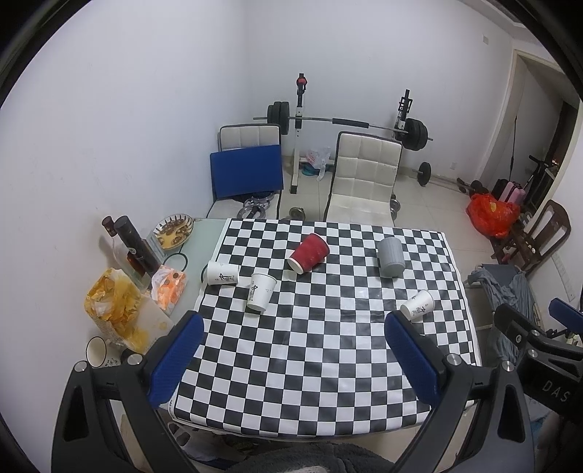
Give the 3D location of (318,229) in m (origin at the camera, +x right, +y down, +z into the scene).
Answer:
(0.097, -0.064, 0.824)

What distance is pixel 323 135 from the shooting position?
221.4 cm

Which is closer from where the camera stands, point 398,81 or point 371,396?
point 371,396

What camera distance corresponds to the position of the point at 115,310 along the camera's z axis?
35.0 centimetres

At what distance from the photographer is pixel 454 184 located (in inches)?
96.86

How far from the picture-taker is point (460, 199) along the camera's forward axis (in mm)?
2292

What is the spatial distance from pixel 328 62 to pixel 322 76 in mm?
175

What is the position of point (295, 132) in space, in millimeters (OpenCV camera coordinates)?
(29, -1128, 2011)

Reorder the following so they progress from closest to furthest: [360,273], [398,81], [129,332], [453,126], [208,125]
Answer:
[129,332], [360,273], [208,125], [398,81], [453,126]

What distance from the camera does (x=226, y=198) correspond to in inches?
56.26

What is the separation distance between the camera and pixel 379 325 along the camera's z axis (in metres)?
0.585

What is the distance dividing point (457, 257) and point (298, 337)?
6.154 feet

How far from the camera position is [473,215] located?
197.0 cm

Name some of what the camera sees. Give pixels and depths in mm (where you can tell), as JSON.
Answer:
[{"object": "small cup", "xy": [97, 351]}, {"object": "white paper cup", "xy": [417, 305], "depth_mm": 557}, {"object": "red cup", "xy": [309, 252], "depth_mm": 668}, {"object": "barbell rack", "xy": [346, 123], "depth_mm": 1794}, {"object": "grey mug", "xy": [391, 256], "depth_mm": 651}, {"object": "bowl", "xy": [173, 233], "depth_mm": 792}]

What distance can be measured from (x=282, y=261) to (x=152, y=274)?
0.437 metres

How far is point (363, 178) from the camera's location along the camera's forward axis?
136.0 centimetres

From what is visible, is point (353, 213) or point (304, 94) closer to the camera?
point (353, 213)

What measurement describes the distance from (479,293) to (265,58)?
292.8cm
